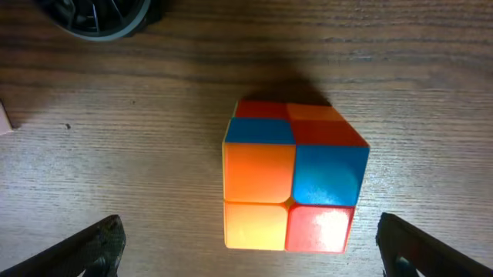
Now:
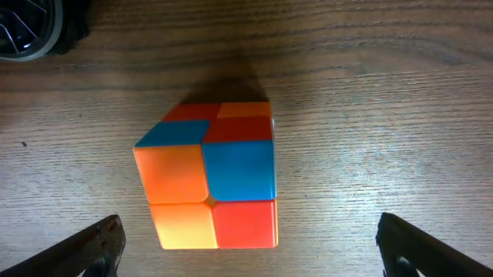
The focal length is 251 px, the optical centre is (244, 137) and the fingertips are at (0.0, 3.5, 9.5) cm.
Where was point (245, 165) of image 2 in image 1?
[335, 169]
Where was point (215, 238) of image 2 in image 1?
[284, 241]
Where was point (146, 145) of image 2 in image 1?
[237, 140]
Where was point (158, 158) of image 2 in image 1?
[249, 155]
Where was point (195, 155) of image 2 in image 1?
[288, 155]
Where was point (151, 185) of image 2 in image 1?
[233, 182]
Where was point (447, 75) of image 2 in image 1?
out of view
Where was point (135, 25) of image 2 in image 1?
[210, 16]
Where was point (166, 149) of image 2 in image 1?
[259, 147]
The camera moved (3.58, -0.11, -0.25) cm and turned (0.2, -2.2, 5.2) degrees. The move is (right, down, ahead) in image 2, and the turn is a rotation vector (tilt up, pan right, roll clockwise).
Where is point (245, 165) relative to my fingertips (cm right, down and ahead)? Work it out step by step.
Match in image 1: (335, 169)
Lens distortion: small
Without the rotation = (335, 169) rotated by (-0.2, 2.2, -5.2) degrees = (349, 161)
Disparity in x = 349 - 245 = 104 px
Pixels from centre = 349 - 244 = 105 px
Depth = (focal length * move right - pixels from centre * move ahead) / disparity = (251 * 3.58 - 105 * (-0.25)) / 104 = (898.58 - (-26.25)) / 104 = 924.83 / 104 = 8.9 cm
Right of the camera = (x - centre x) * depth / focal length = (245 - 244) * 8.9 / 251 = 0.0 cm
Down from the camera = (y - centre y) * depth / focal length = (165 - 137) * 8.9 / 251 = 1.0 cm
Offset = (right, down, depth) - fingertips = (0.0, 1.0, 8.9) - (0.0, 3.5, 9.5) = (0.0, -2.5, -0.6) cm
Between the fingers? no
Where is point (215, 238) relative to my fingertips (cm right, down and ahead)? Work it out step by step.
Match in image 1: (284, 241)
Lens distortion: small
Without the rotation = (284, 241) rotated by (-0.2, 2.2, -5.2) degrees = (303, 238)
Disparity in x = 303 - 215 = 88 px
Pixels from centre = 303 - 244 = 59 px
Depth = (focal length * move right - pixels from centre * move ahead) / disparity = (251 * 3.58 - 59 * (-0.25)) / 88 = (898.58 - (-14.75)) / 88 = 913.33 / 88 = 10.4 cm
Right of the camera = (x - centre x) * depth / focal length = (215 - 244) * 10.4 / 251 = -1.2 cm
Down from the camera = (y - centre y) * depth / focal length = (238 - 137) * 10.4 / 251 = 4.2 cm
Offset = (right, down, depth) - fingertips = (-1.2, 4.2, 10.4) - (0.0, 3.5, 9.5) = (-1.2, 0.7, 0.9) cm
Between the fingers? maybe
